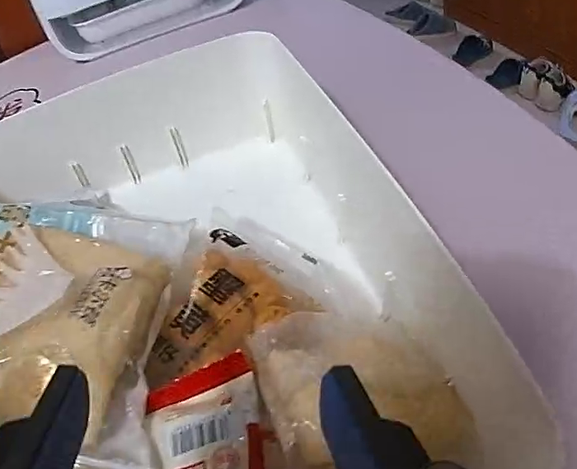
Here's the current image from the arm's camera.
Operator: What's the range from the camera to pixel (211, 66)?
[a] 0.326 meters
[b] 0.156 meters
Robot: [a]
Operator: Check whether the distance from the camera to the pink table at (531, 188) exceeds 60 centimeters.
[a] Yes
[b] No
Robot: [b]
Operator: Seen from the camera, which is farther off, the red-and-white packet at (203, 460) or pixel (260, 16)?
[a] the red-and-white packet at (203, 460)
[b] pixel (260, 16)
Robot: [b]
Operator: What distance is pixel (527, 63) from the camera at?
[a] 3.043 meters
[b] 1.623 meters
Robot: [b]
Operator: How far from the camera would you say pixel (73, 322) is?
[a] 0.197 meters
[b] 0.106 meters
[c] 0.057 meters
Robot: [a]
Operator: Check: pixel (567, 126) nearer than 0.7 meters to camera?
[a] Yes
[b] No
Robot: [b]
